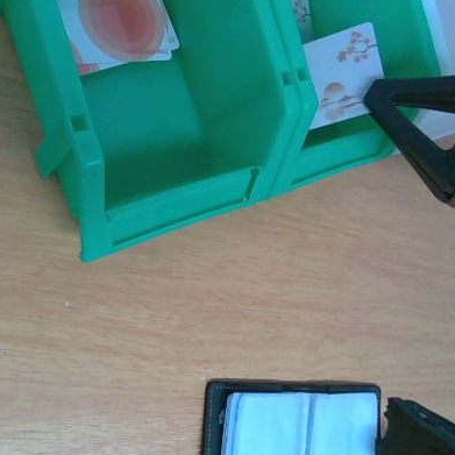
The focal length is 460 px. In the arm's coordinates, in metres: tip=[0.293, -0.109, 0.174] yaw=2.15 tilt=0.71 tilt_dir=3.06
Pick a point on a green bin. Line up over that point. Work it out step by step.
Green bin: pixel (156, 148)
Going straight down, the gripper lands at: (21, 347)
Error right in the picture ~ 0.076 m
Error up in the picture ~ 0.119 m
Picture right, in the arm's axes = (cos(yaw), sin(yaw)) = (cos(2.15), sin(2.15)) = (-0.547, 0.837)
Picture up, in the arm's axes = (-sin(yaw), cos(yaw)) = (-0.837, -0.547)
Move = error right * picture right + error up * picture up = 0.076 * (-0.547, 0.837) + 0.119 * (-0.837, -0.547) = (-0.141, -0.001) m
New position = tip + move = (0.293, -0.109) + (-0.141, -0.001) = (0.152, -0.110) m
Distance to move = sqrt((-0.141)**2 + (-0.001)**2) = 0.141 m
Lined up already (within 0.02 m)? 0.141 >= 0.02, so no
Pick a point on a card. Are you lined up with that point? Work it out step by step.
Card: pixel (345, 64)
Going straight down, the gripper lands at: (21, 347)
Error right in the picture ~ 0.167 m
Error up in the picture ~ 0.166 m
Picture right, in the arm's axes = (cos(yaw), sin(yaw)) = (cos(2.15), sin(2.15)) = (-0.547, 0.837)
Picture up, in the arm's axes = (-sin(yaw), cos(yaw)) = (-0.837, -0.547)
Move = error right * picture right + error up * picture up = 0.167 * (-0.547, 0.837) + 0.166 * (-0.837, -0.547) = (-0.230, 0.049) m
New position = tip + move = (0.293, -0.109) + (-0.230, 0.049) = (0.063, -0.060) m
Distance to move = sqrt((-0.230)**2 + 0.049**2) = 0.235 m
Lined up (within 0.02 m)? 0.235 >= 0.02, so no
